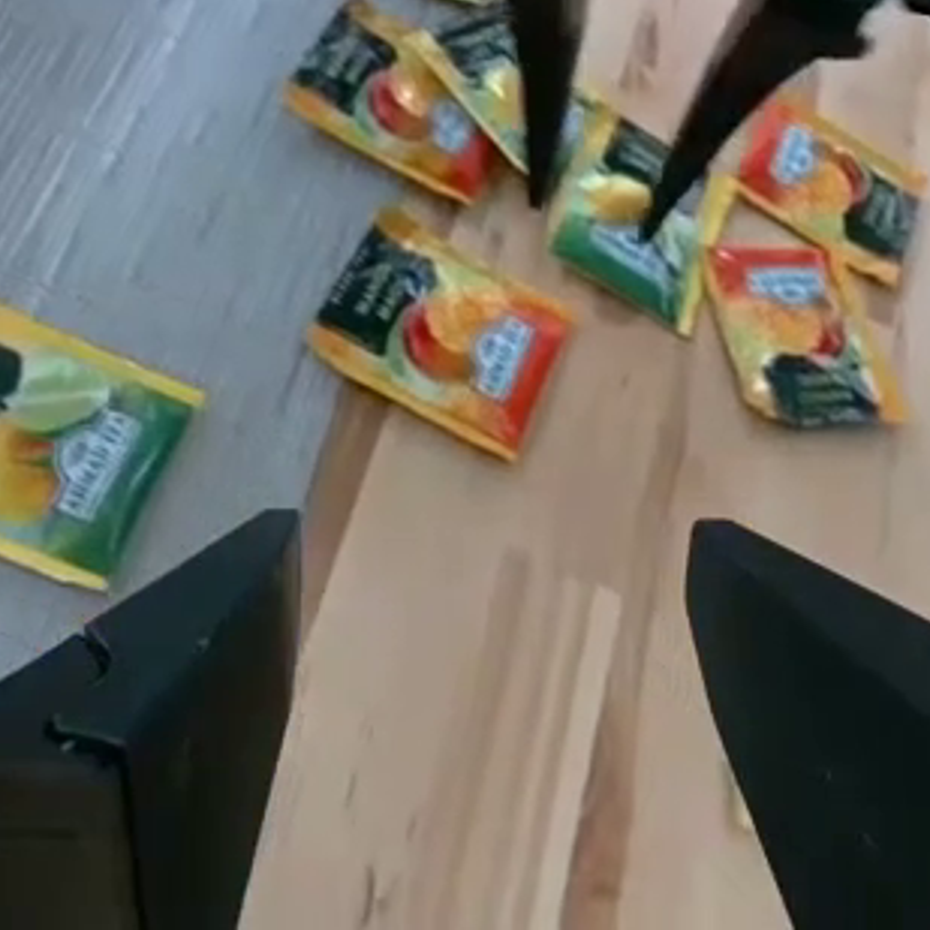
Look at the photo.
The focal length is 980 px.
Ignore everything else; how wide is the orange-yellow packet at pixel column 437, row 332? Use a full sentence.

A gripper closing on the orange-yellow packet at pixel column 437, row 332 needs an opening of about 7.5 cm.

